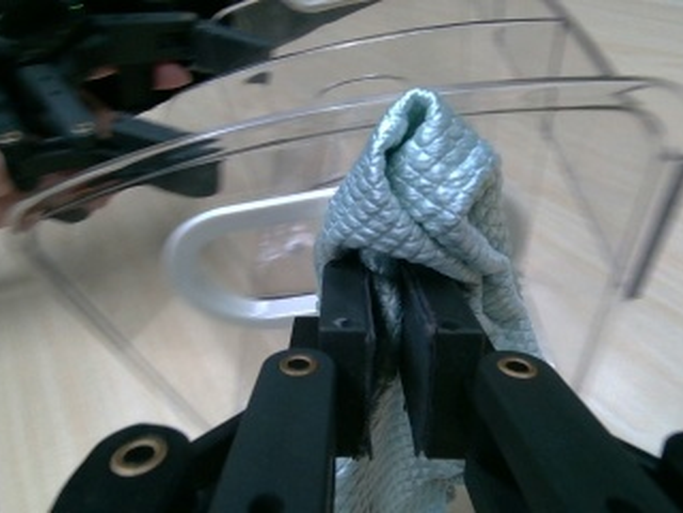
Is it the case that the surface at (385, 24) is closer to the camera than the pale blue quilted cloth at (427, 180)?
no

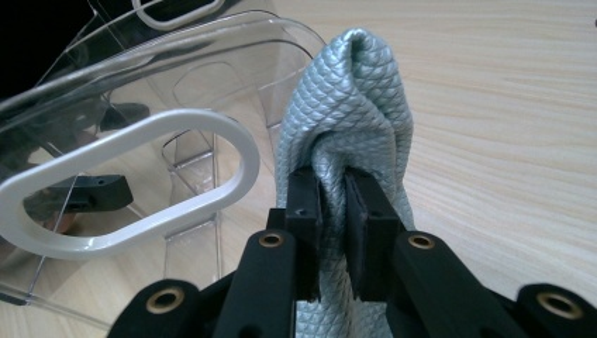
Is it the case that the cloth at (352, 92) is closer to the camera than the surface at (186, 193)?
yes

